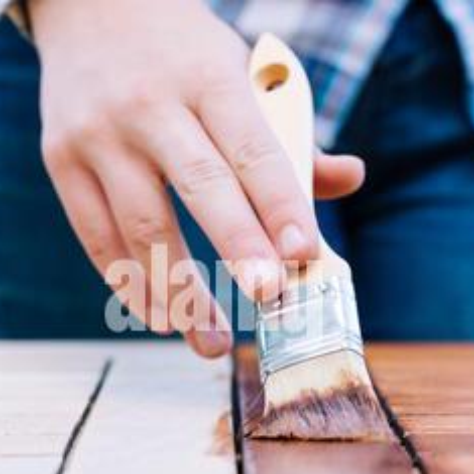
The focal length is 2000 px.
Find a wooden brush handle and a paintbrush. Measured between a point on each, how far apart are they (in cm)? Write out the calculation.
Wooden brush handle: pixel (291, 130), depth ≈ 94.0 cm
Paintbrush: pixel (309, 297), depth ≈ 87.4 cm
Gap across the image ≈ 8.0 cm
Depth gap = 94.0 - 87.4 = 6.6 cm
Straight-line distance = √(gap across the image² + depth gap²) = √(8.0² + 6.6²) = 10.4 cm
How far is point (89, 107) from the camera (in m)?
0.96
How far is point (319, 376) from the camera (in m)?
0.86
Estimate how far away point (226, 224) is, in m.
0.91
